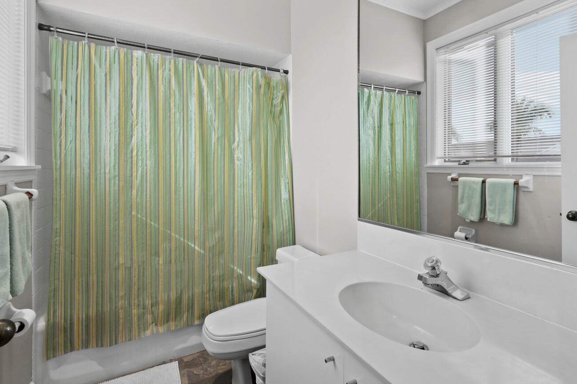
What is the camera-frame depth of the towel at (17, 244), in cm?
107.3
